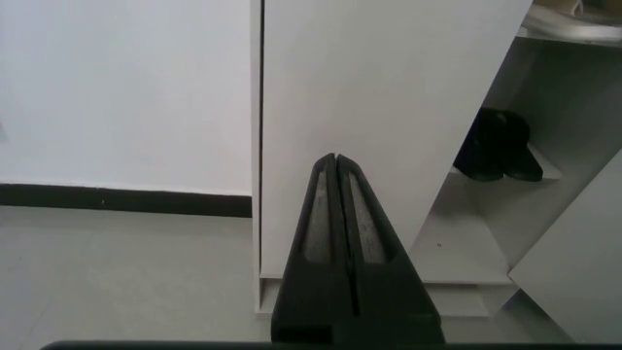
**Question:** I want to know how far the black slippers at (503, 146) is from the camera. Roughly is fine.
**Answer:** Close to 49cm.

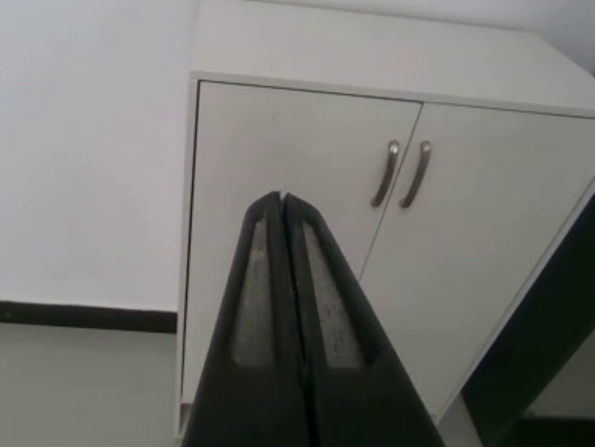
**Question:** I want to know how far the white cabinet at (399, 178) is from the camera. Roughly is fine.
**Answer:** Close to 58cm.

